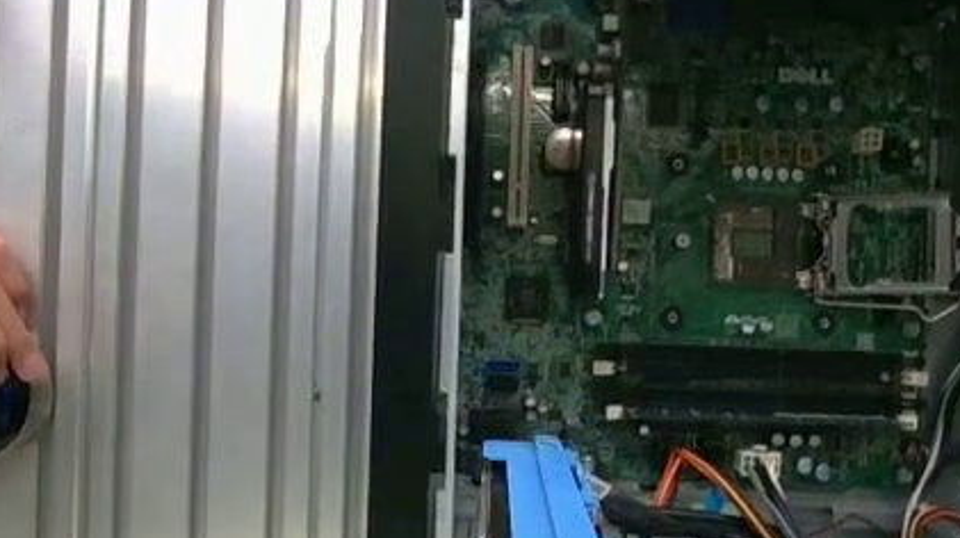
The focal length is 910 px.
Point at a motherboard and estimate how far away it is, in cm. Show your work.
Pixel: (714, 235)
Edges: (704, 448), (719, 38)
Size in pixels = √((719 − 704)² + (448 − 38)²) = 410 px
Physical size ≈ 19.9 cm
Distance from the camera = focal length × physical size / size in pixels = 910 × 19.9 / 410 = 44.2 cm
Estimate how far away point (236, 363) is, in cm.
46.1
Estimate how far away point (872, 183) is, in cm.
43.9
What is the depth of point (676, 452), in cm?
41.4
